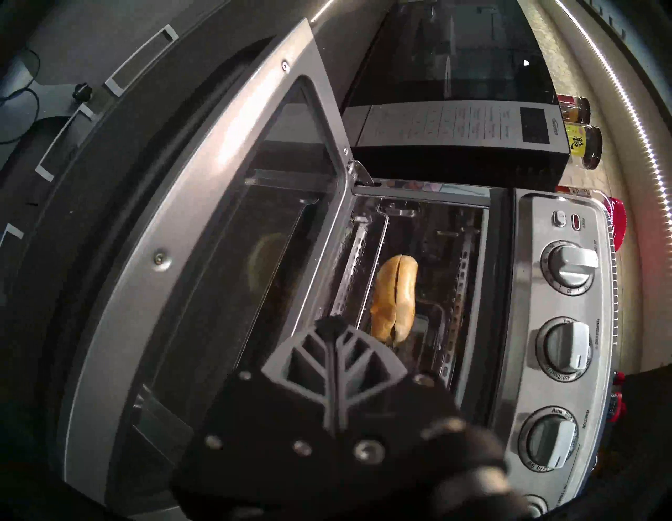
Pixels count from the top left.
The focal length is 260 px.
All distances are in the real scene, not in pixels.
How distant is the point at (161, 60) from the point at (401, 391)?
24.2 cm
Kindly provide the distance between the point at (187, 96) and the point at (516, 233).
30.5 cm
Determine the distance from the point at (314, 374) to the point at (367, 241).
22.5 cm
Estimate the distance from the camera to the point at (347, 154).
28.0 cm
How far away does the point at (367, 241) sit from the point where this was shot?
29.2 cm
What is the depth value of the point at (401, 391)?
6.7 cm
